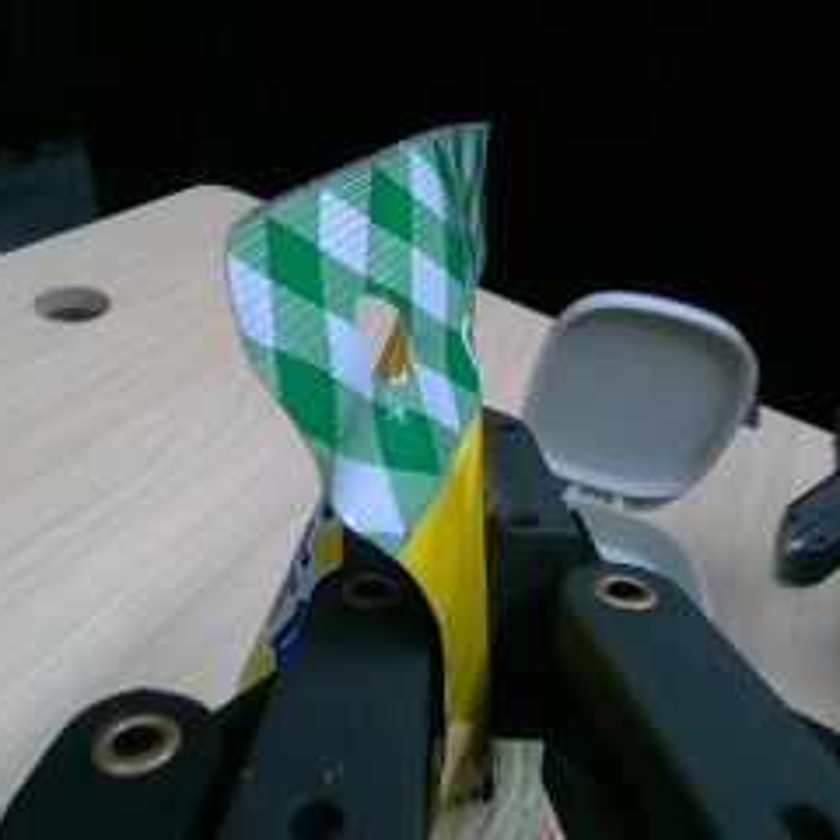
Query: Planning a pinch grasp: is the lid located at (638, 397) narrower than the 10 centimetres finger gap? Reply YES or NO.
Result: YES
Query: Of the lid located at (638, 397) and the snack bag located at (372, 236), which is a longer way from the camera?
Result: lid
